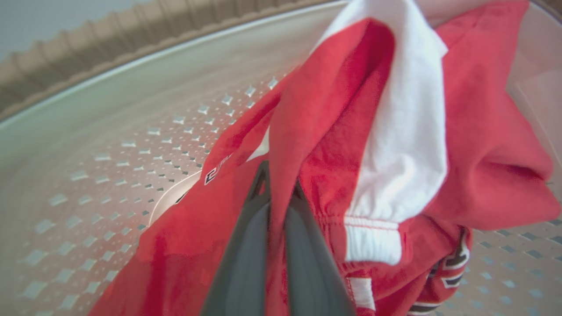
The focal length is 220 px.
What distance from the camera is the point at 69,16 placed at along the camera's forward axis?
0.21 metres
